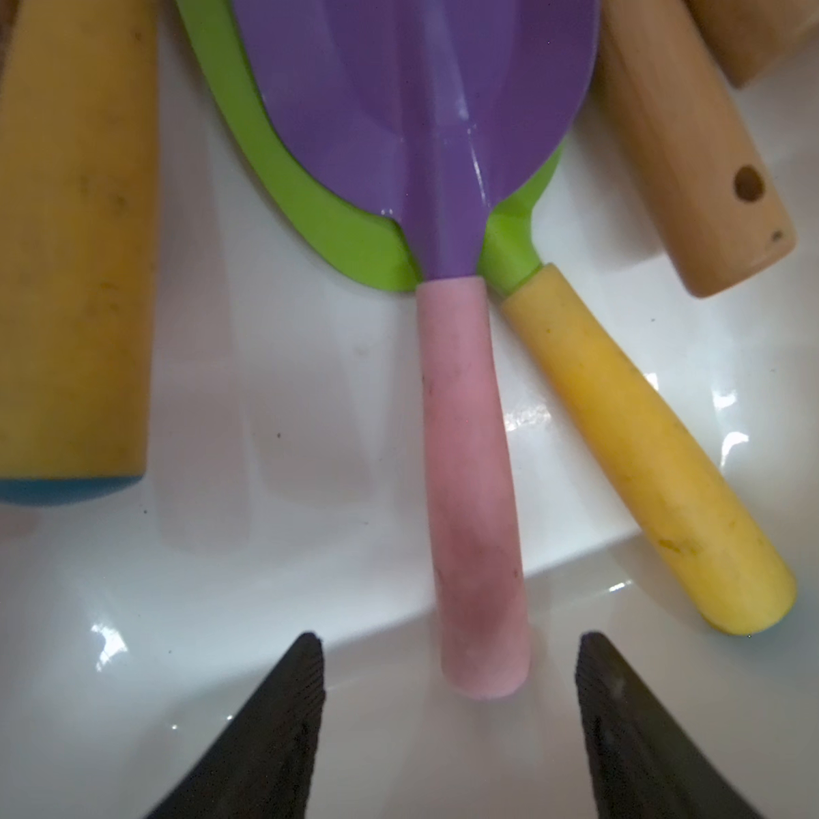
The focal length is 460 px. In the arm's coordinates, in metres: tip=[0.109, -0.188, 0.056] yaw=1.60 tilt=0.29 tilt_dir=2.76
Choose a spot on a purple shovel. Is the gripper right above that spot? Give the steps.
Purple shovel: at (415, 107)
Going straight down, the gripper lands at: (439, 603)
Error right in the image ≈ -0.004 m
Error up in the image ≈ 0.107 m
Image right, in the arm's axes = (cos(yaw), sin(yaw)) = (cos(1.60), sin(1.60)) = (-0.029, 1.000)
Image up, in the arm's axes = (-sin(yaw), cos(yaw)) = (-1.000, -0.029)
Move = error right * image right + error up * image up = -0.004 * (-0.029, 1.000) + 0.107 * (-1.000, -0.029) = (-0.107, -0.007) m
Goal = tip + move = (0.109, -0.188) + (-0.107, -0.007) = (0.002, -0.195) m
Length of the move = sqrt((-0.107)^2 + (-0.007)^2) = 0.107 m
Lined up (within 0.02 m)? 0.107 >= 0.02, so no
